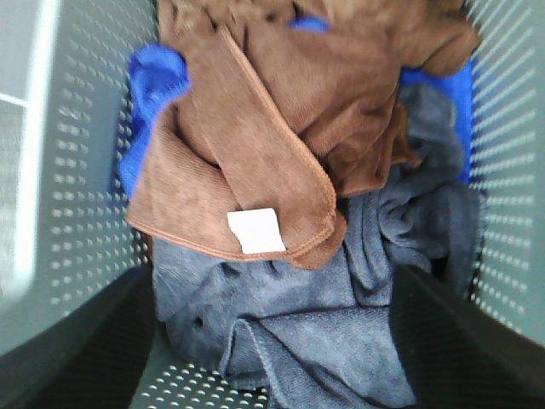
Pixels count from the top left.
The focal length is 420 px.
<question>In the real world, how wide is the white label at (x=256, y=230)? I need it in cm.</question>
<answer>2.7 centimeters</answer>
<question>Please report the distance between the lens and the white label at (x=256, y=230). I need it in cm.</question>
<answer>24.5 centimeters</answer>
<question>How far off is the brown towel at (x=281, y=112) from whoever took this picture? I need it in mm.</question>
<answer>239 millimeters</answer>
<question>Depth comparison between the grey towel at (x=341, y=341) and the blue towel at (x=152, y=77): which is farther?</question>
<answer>the blue towel</answer>
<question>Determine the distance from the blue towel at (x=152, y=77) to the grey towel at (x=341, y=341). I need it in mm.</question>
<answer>228 millimeters</answer>
